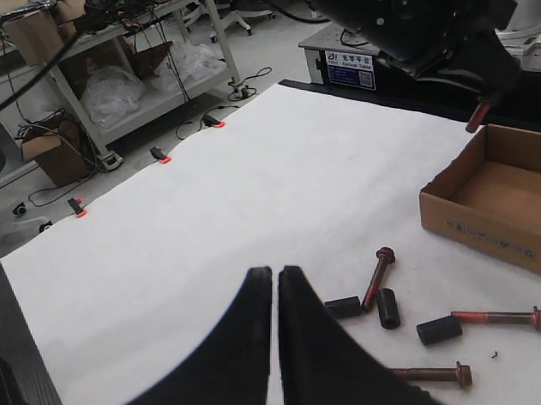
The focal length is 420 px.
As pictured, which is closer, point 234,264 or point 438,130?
point 234,264

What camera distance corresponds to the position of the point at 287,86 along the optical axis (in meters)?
0.850

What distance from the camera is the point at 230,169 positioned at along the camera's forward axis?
2.197 feet

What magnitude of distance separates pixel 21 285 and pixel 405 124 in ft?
1.947

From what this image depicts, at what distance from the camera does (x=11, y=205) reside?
2.255 m

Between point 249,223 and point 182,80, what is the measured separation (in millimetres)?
2061

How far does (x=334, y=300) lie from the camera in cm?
41.0

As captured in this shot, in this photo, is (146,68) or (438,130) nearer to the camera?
(438,130)

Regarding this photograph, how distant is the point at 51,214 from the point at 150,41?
3.989 feet

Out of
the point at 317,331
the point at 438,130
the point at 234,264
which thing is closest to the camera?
the point at 317,331

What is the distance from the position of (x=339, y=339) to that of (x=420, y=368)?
0.995ft

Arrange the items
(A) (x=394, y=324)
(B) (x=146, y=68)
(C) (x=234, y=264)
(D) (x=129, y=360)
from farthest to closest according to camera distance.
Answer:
(B) (x=146, y=68) > (C) (x=234, y=264) > (D) (x=129, y=360) > (A) (x=394, y=324)

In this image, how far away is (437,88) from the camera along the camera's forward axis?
2.225 feet

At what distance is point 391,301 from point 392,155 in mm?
254

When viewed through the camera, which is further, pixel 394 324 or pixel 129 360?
pixel 129 360

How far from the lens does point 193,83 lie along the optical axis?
96.62 inches

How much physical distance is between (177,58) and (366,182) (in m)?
2.193

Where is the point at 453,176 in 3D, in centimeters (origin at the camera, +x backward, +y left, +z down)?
(-48.3, -21.0, -3.0)

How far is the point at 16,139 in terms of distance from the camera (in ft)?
7.342

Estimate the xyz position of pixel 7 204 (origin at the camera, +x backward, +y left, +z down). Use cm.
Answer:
(-227.5, 140.2, 0.8)

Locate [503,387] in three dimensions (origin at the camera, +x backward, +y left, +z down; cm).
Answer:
(-32.6, -17.7, 14.0)

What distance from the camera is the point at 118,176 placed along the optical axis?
7.250ft

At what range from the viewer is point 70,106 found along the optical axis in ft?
6.852
